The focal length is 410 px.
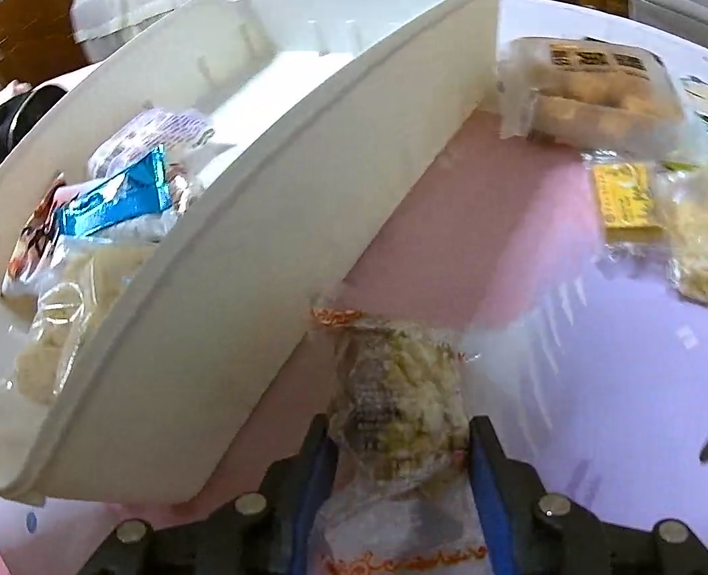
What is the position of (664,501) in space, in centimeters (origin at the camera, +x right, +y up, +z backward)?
(10.9, -7.6, -10.1)

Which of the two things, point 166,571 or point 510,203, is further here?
point 510,203

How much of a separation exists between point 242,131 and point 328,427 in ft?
0.752

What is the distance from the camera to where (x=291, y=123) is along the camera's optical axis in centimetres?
10.7

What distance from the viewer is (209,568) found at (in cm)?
5.7

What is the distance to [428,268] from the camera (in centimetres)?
17.4

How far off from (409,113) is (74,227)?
17.0cm

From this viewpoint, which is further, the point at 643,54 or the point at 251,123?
the point at 251,123

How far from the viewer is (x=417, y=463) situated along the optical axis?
0.105 metres

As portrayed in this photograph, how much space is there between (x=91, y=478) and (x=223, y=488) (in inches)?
2.57

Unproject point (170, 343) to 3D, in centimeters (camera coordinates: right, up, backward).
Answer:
(-4.9, -1.4, -10.1)

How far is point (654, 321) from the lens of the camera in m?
0.137

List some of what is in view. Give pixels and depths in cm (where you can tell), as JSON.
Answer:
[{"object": "yellow packet", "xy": [625, 194], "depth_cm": 15.1}, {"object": "bin wall", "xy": [266, 261], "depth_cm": 12.4}, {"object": "biscuit pack", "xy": [595, 93], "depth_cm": 16.7}, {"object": "clear rice-crisp packet", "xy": [393, 402]}]

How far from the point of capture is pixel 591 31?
10.93 inches

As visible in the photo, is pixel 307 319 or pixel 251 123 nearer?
pixel 307 319

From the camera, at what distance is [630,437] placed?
0.117m

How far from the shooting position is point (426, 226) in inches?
7.34

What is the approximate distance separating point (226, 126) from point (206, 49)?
9.4 cm
